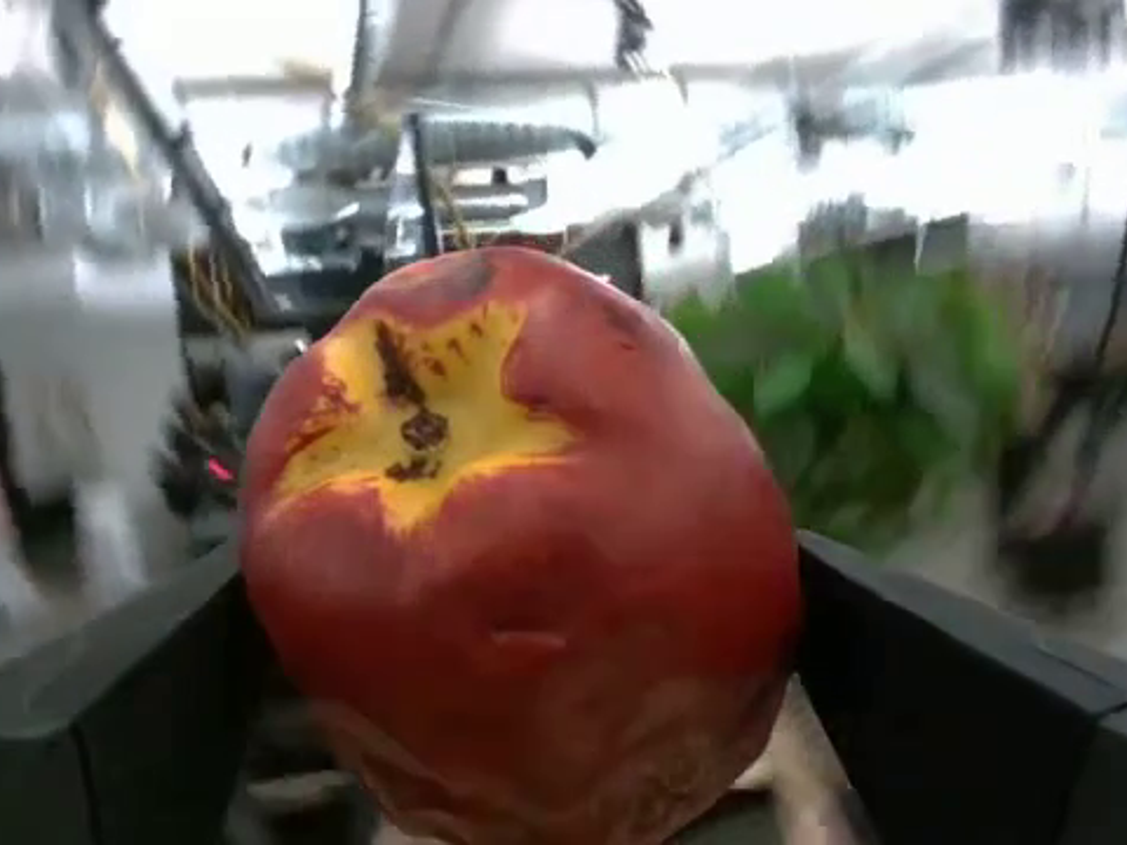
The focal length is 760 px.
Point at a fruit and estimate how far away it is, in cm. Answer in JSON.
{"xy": [522, 541], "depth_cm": 7.4}
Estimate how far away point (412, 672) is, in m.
0.08
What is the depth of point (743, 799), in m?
0.48
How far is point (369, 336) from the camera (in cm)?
9.0
